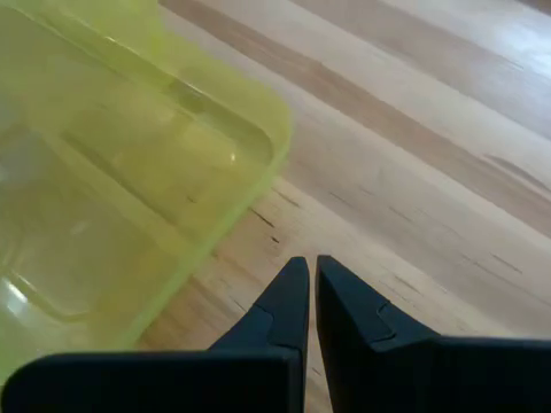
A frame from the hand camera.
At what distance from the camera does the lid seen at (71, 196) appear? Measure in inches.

Approximately 6.5 inches.

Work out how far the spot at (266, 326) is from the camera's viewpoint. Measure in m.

0.064 metres or so.

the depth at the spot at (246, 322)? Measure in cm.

Somewhere near 6.6 centimetres.

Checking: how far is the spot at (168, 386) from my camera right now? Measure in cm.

Depth: 3.5 centimetres.

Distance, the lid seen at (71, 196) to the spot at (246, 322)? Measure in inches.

The distance is about 5.3 inches.

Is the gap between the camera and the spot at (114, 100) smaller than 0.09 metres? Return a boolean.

false

